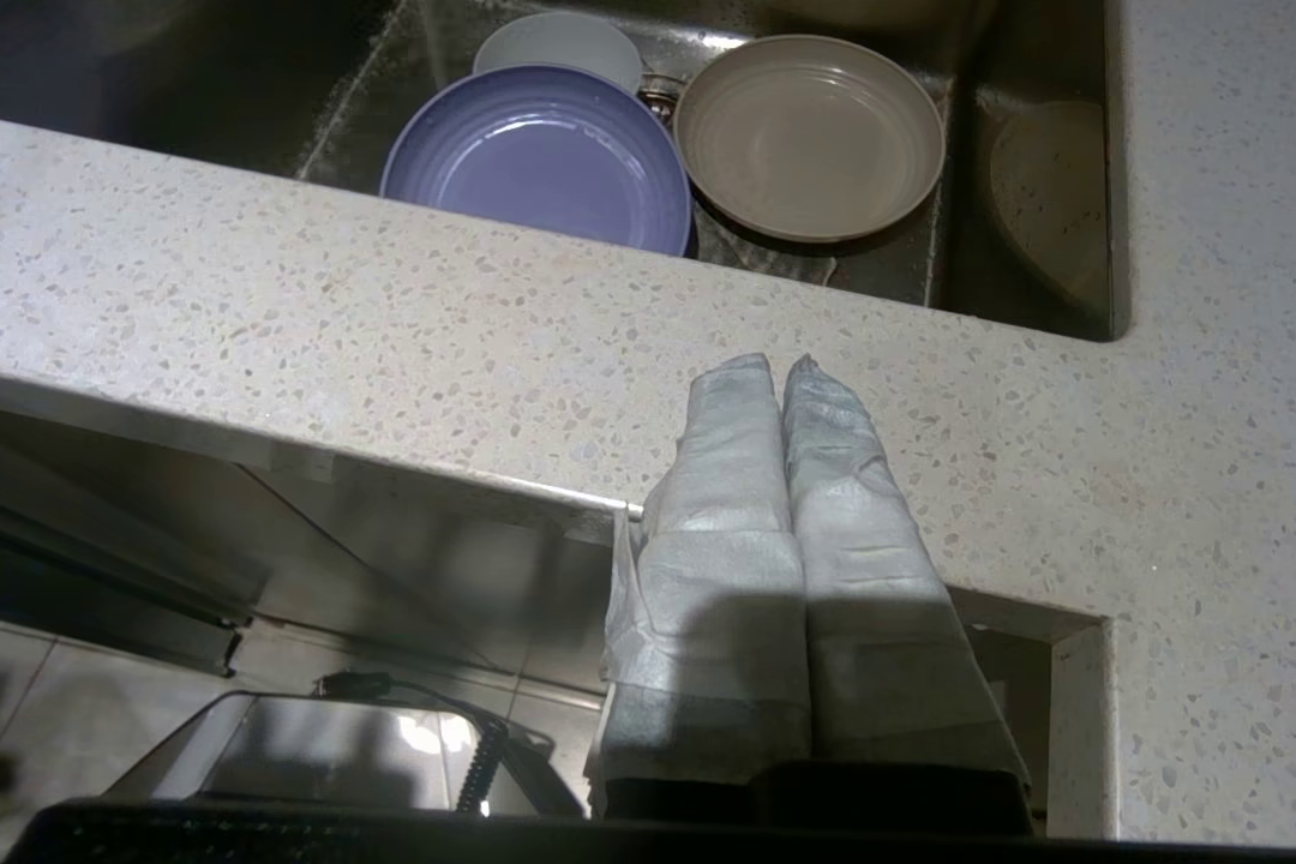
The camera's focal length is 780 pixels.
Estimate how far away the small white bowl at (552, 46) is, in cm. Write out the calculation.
Real size ~ 11.8 cm
Edge pixels: (488, 38), (639, 58)
Size in pixels = sqrt((639 - 488)**2 + (58 - 38)**2) = 152 px
Depth = focal length * real size / size in pixels = 780 * 11.8 / 152 = 60.6 cm
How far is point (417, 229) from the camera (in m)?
0.279
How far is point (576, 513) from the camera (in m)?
0.246
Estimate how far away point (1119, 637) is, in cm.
22.8
